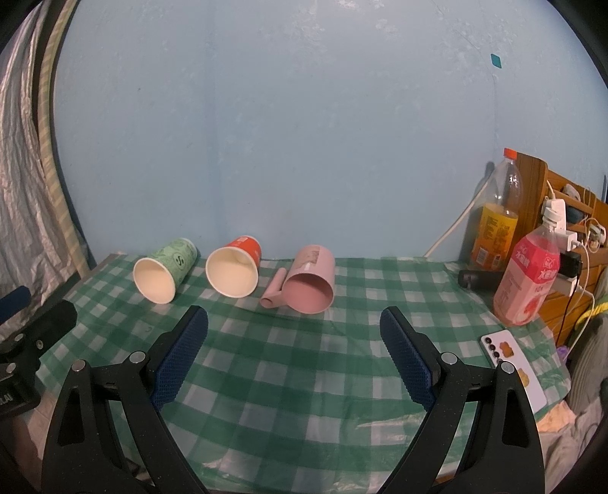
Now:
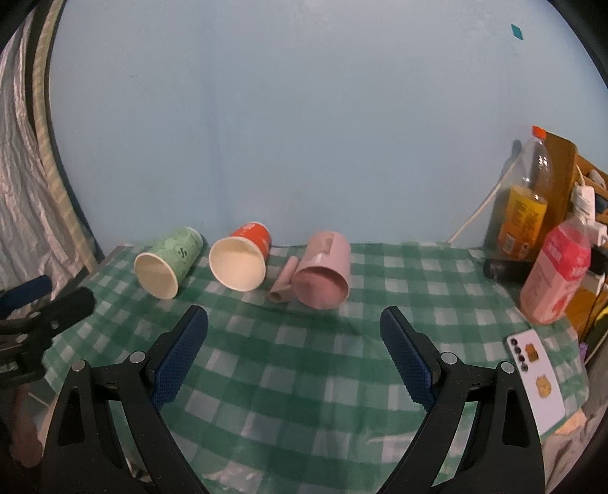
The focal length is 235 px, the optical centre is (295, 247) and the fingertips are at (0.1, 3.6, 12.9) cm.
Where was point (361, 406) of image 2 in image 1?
[348, 396]
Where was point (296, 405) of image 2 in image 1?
[289, 396]
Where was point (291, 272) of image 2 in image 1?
[281, 280]
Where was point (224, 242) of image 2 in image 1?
[220, 251]
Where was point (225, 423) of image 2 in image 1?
[224, 413]
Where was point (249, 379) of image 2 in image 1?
[244, 374]
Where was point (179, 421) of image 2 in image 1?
[178, 413]
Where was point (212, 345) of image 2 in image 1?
[209, 345]
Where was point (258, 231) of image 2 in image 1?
[251, 244]
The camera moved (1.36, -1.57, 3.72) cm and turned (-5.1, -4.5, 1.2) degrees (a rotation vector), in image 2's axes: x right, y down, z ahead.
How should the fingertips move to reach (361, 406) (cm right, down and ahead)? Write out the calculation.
Same point in image 1: (348, 396)
Lens distortion: too large to triangulate
Estimated depth ≈ 18.8 cm
Right of the camera ≈ 6.6 cm
Down from the camera ≈ 15.9 cm
Offset = (right, down, depth) - fingertips = (6.6, 15.9, 18.8) - (0.1, 3.6, 12.9) = (6.5, 12.3, 5.9) cm
Between the fingers? no
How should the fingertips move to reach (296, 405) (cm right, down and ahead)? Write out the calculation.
Same point in image 1: (289, 396)
Lens distortion: too large to triangulate
Estimated depth ≈ 19.8 cm
Right of the camera ≈ 0.2 cm
Down from the camera ≈ 15.9 cm
Offset = (right, down, depth) - fingertips = (0.2, 15.9, 19.8) - (0.1, 3.6, 12.9) = (0.1, 12.3, 6.9) cm
Between the fingers? no
